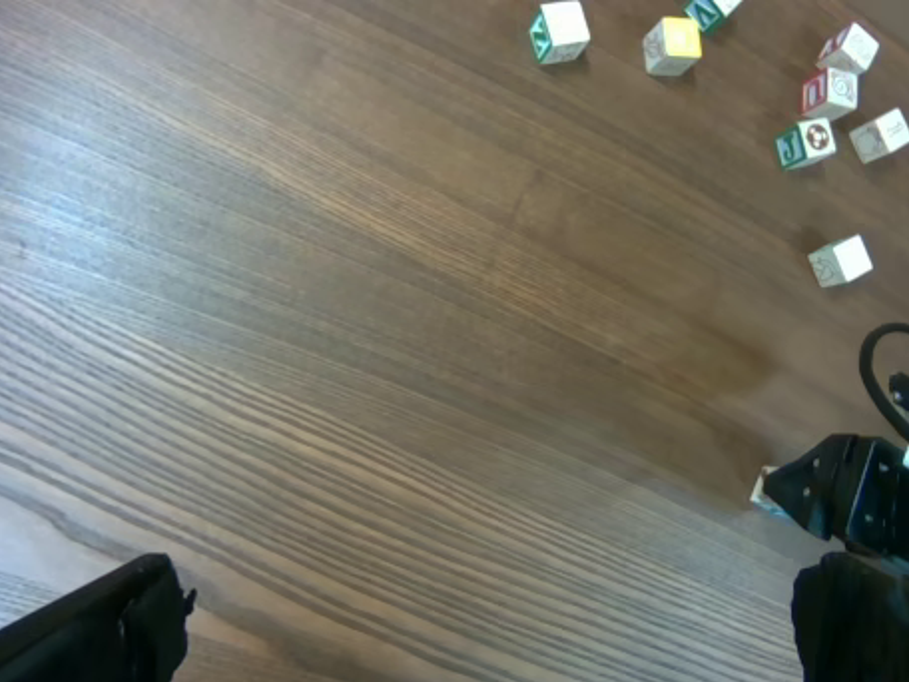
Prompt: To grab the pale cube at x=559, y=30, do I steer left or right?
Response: right

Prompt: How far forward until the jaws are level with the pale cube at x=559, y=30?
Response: approx. 438 millimeters

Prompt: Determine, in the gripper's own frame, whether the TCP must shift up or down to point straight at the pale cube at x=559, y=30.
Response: up

